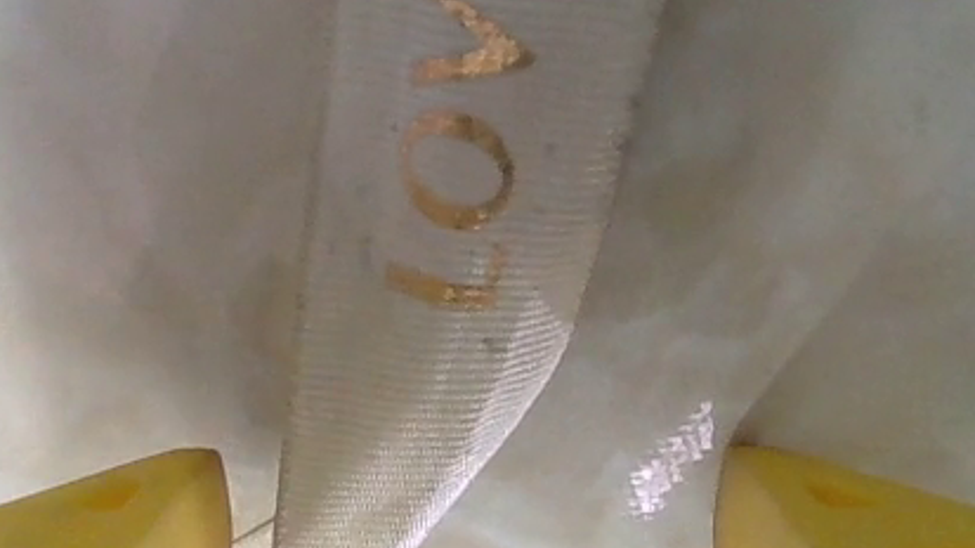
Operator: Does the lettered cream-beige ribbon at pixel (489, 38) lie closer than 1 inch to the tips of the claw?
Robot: no
